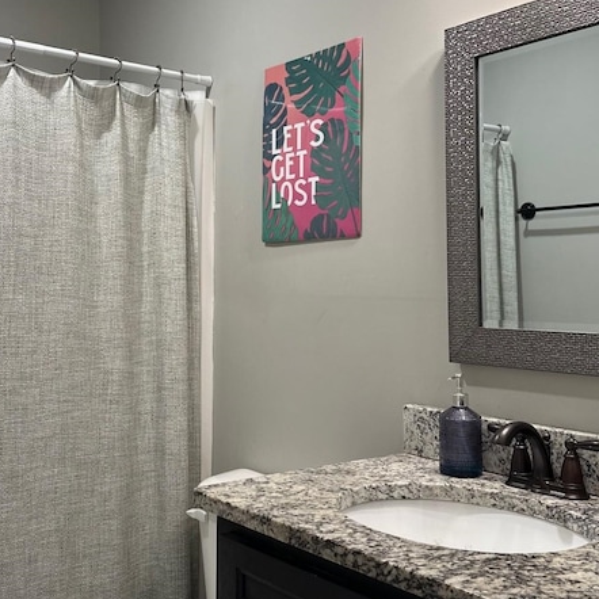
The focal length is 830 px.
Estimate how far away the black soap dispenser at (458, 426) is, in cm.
158.0
